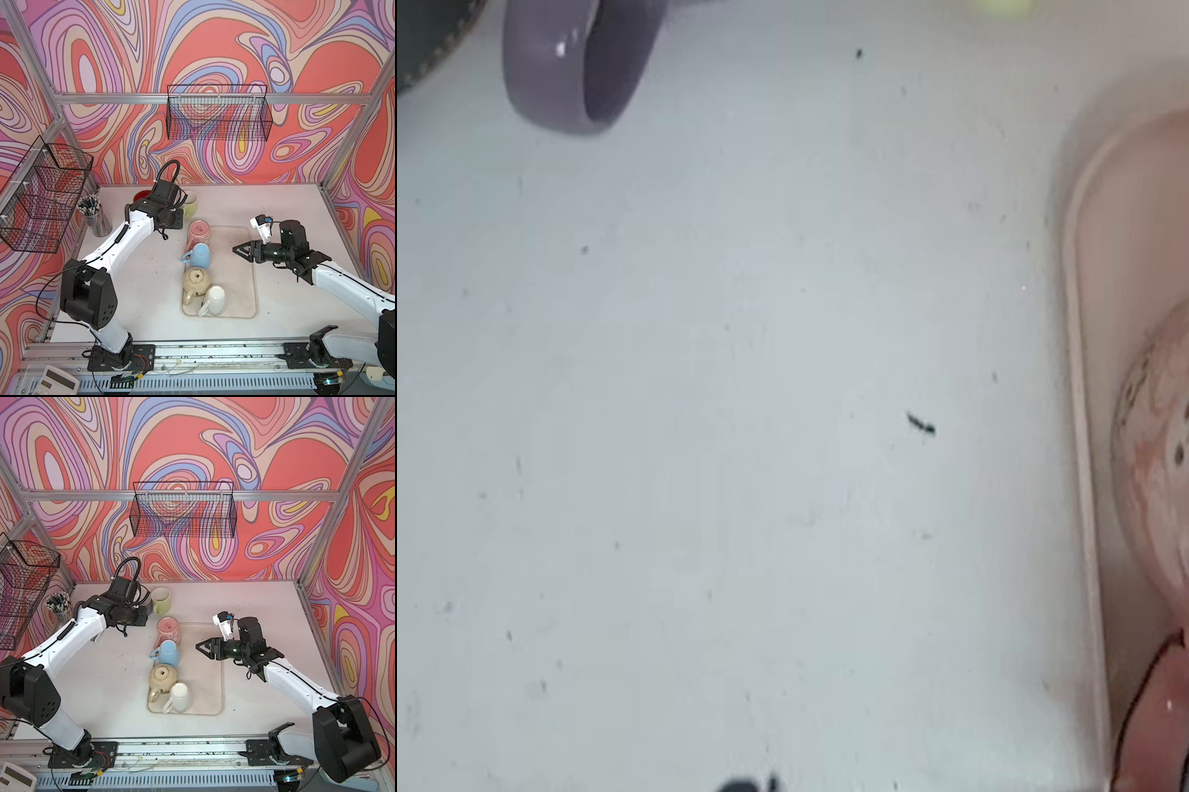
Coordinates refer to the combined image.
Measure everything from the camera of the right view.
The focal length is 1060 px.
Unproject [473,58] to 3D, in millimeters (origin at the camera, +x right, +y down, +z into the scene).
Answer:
(-77, -79, 272)

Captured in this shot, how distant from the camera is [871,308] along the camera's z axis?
0.870 ft

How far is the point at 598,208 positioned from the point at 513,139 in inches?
1.05

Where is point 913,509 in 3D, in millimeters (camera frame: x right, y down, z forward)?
(32, 25, 266)

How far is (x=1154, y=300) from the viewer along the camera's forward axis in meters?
0.255

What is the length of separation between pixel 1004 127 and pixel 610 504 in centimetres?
13.0

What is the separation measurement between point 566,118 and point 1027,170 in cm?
11.3

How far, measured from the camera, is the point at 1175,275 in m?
0.254

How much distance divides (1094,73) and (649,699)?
0.181 m

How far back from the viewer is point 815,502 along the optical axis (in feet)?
0.881

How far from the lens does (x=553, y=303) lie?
273mm

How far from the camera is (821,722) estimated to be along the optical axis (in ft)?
0.888

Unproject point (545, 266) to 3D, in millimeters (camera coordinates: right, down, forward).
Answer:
(-58, -31, 273)

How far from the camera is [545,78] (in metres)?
0.204

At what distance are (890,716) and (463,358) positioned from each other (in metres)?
0.132

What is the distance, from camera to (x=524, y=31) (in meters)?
0.199

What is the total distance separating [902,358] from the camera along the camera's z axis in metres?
0.265

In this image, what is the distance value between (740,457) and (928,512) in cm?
4.8
